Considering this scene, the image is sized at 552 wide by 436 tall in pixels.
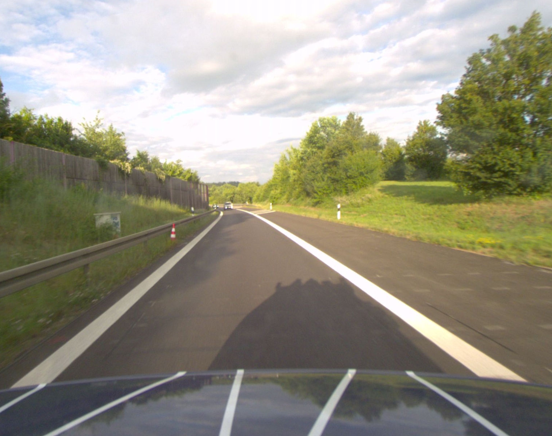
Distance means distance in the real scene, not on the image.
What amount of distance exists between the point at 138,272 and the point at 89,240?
4647 millimetres

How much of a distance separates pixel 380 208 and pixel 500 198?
28.2 ft

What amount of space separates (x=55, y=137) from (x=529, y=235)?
27.4 m

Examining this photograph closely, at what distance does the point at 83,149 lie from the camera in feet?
87.4

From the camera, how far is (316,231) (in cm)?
1637

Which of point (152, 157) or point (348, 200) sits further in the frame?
point (152, 157)

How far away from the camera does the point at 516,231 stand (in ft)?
42.1

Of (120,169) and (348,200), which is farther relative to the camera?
(348,200)

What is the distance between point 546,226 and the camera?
12.6 meters

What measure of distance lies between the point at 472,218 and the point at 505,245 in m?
5.34

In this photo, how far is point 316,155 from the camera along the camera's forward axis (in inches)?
1649

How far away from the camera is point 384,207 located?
23846 mm

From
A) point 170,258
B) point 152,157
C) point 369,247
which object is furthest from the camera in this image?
point 152,157

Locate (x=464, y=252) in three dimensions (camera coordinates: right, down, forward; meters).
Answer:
(4.89, 0.89, 9.36)

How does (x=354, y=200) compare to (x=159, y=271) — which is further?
(x=354, y=200)

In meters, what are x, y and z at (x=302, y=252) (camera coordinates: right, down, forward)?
(0.75, 1.03, 10.25)

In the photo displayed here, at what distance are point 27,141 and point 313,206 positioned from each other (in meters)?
30.0

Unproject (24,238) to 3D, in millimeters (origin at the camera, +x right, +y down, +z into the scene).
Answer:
(-7319, 609, 8844)

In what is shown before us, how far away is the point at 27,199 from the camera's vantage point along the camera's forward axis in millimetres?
11653

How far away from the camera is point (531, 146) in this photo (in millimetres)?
13839

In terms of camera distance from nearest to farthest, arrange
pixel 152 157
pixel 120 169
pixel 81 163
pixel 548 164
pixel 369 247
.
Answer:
pixel 369 247
pixel 548 164
pixel 81 163
pixel 120 169
pixel 152 157

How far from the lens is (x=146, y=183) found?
30.6m

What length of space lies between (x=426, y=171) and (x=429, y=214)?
28.2 metres
